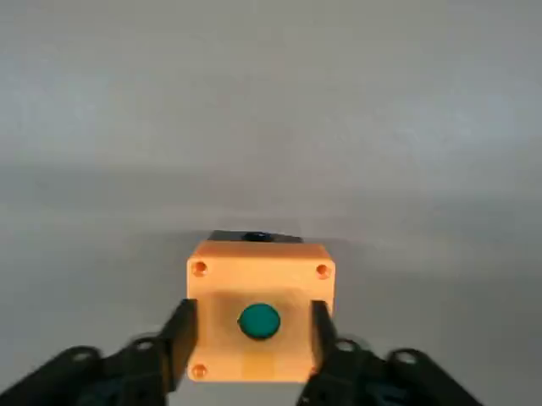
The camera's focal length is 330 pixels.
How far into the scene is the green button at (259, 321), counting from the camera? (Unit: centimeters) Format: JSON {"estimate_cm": 17.2}
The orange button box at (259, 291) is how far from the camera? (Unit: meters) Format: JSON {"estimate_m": 0.170}
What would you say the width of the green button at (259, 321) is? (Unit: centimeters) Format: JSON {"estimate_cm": 2.1}
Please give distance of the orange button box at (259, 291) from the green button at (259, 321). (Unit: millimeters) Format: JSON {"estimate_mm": 17}
